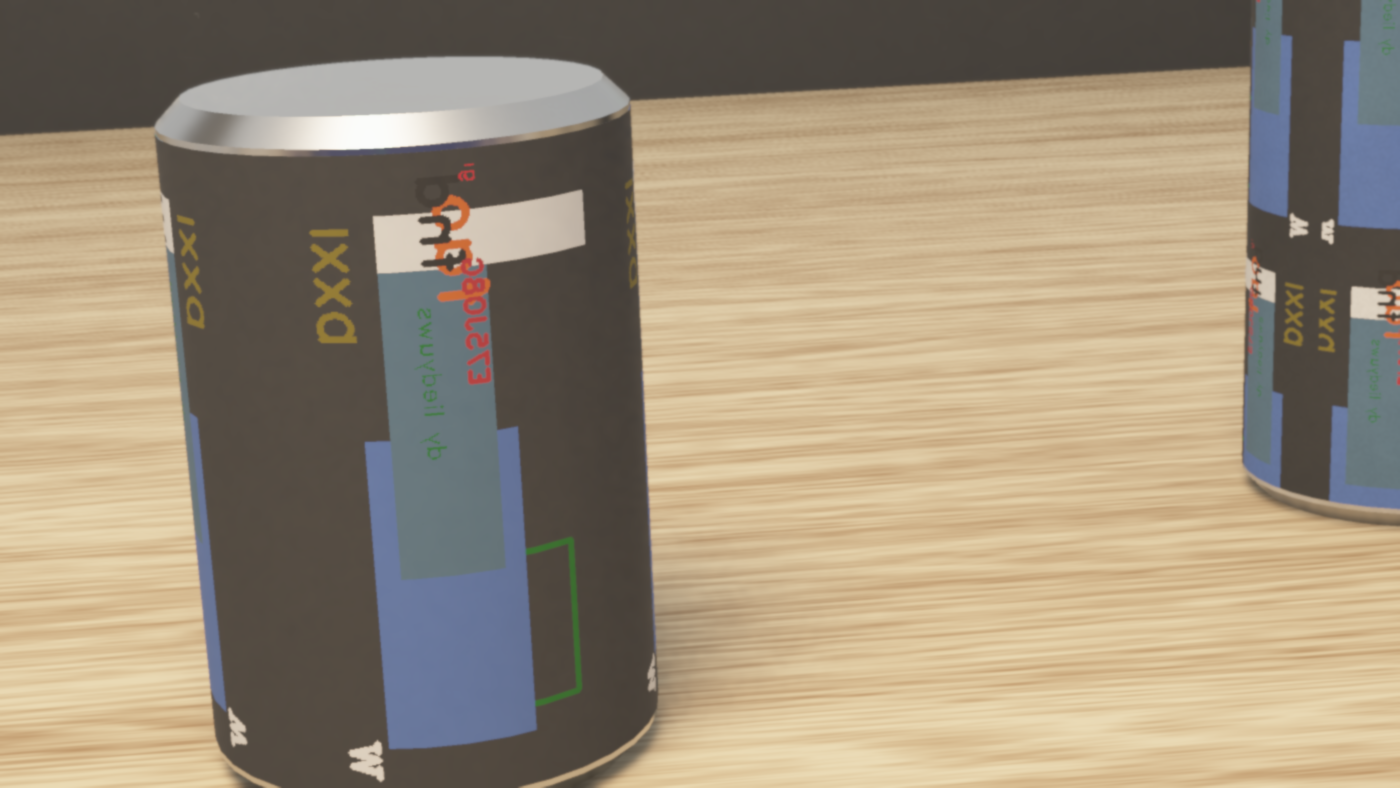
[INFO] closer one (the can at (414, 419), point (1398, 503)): the can at (414, 419)
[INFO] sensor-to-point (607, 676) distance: 37.3 centimetres
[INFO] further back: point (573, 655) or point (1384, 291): point (1384, 291)
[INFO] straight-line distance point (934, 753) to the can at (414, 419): 10.4 centimetres
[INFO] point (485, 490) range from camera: 35.2 centimetres
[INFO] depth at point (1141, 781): 37.1 centimetres
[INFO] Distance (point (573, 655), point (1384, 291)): 19.5 centimetres
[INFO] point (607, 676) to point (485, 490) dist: 4.1 centimetres
